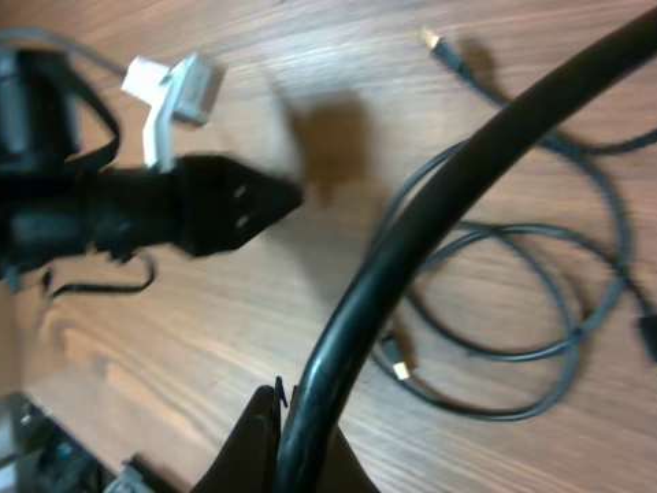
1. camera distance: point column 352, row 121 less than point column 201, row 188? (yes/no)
No
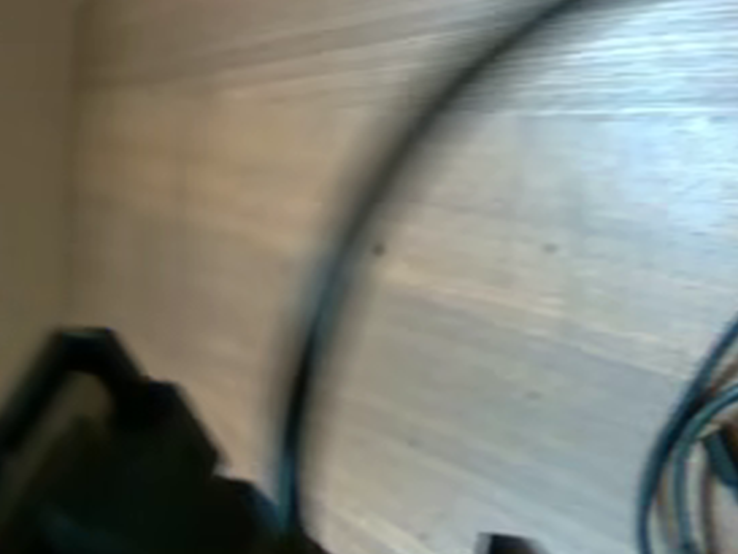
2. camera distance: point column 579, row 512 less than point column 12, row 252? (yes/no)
Yes
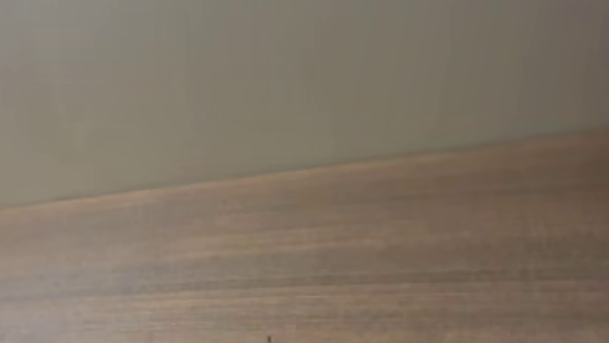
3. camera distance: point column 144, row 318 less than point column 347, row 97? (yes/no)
Yes
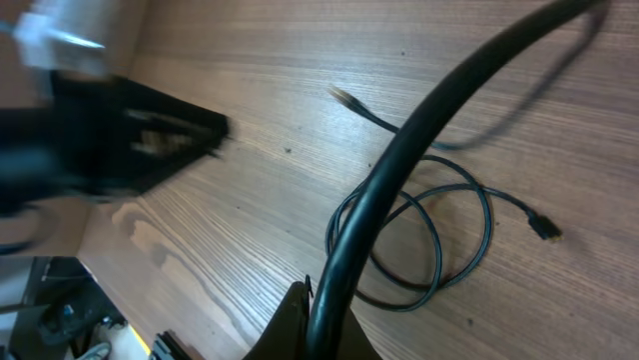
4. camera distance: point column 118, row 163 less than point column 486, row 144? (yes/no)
Yes
